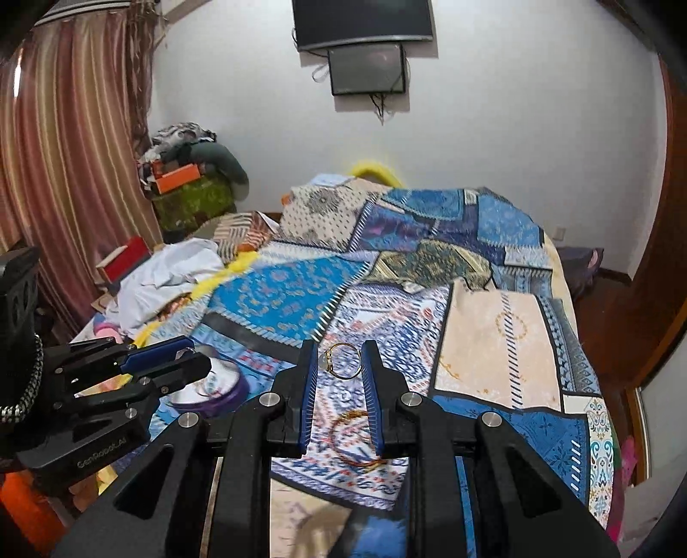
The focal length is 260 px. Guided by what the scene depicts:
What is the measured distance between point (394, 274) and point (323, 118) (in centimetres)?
126.3

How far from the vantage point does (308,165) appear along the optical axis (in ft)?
5.019

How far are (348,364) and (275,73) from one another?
1679 millimetres

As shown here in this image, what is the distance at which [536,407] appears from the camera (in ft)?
0.649

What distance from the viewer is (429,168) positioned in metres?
1.315

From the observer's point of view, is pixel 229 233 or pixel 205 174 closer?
pixel 229 233

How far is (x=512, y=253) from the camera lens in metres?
0.541

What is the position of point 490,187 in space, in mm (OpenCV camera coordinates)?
(879, -547, 1248)

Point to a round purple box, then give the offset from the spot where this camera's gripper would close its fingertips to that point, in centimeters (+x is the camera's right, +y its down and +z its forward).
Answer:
(214, 386), offset (-14.4, 8.5, 14.6)

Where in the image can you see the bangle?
(356, 437)

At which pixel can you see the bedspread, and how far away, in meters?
(493,343), 0.294 meters

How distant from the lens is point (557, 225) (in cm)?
118.5

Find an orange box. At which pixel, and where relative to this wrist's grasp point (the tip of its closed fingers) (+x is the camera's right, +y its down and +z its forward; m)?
[178, 178], offset (-0.938, -0.671, 1.169)

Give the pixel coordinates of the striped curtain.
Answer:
(64, 171)

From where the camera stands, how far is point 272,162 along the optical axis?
62.16 inches

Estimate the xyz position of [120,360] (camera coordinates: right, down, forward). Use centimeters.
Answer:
(-14.4, 5.1, 13.0)

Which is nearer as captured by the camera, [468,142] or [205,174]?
[468,142]

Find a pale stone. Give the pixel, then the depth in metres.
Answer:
[341,360], 0.275 metres

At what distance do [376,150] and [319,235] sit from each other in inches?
37.99

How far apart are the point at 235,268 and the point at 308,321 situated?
1.195ft

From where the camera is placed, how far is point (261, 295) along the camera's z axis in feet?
1.419

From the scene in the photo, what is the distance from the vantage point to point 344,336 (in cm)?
35.1

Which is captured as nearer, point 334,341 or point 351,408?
point 351,408
